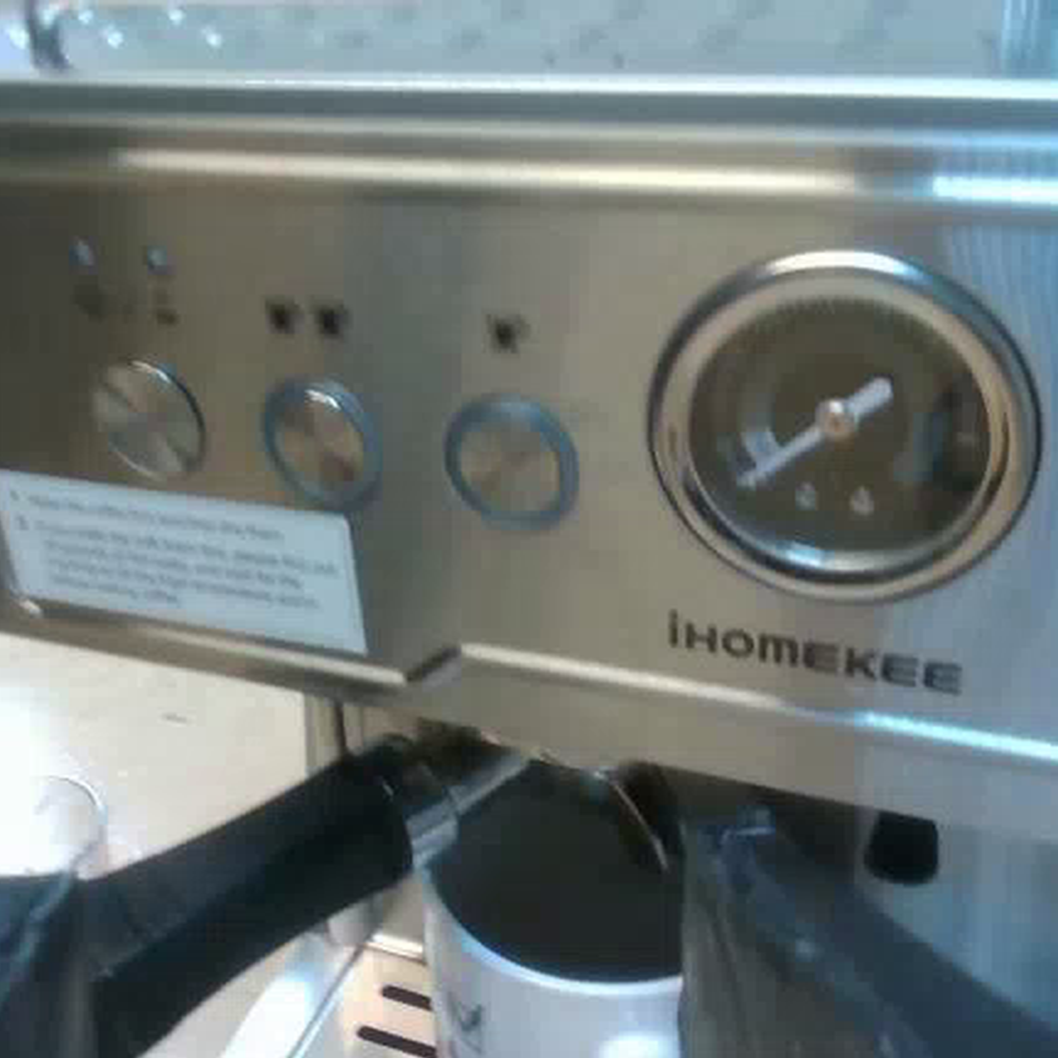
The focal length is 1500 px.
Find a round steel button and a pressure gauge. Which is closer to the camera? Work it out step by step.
Round steel button: pixel (143, 411), depth ≈ 23.3 cm
Pressure gauge: pixel (843, 403), depth ≈ 19.0 cm
Compare the depths: 19.0 < 23.3
Answer: pressure gauge
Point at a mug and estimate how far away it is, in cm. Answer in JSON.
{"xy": [553, 938], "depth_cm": 29.9}
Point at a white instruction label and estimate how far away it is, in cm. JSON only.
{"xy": [101, 546], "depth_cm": 25.2}
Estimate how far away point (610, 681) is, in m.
0.222
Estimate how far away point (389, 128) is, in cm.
19.3
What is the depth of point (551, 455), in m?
0.207
